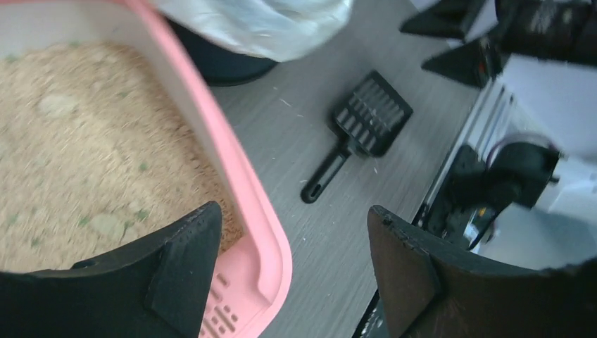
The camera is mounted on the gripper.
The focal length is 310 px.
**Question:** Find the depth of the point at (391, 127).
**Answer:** I'd say 18.4 inches.

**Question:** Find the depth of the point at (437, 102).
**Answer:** I'd say 22.1 inches.

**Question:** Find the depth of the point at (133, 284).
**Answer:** I'd say 2.7 inches.

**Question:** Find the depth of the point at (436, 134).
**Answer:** I'd say 21.3 inches.

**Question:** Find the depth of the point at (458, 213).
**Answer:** I'd say 19.7 inches.

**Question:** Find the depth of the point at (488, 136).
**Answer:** I'd say 23.5 inches.

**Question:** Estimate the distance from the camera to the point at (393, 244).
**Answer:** That's 4.2 inches.

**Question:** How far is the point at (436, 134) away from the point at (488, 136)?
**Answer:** Just about 5.6 inches.

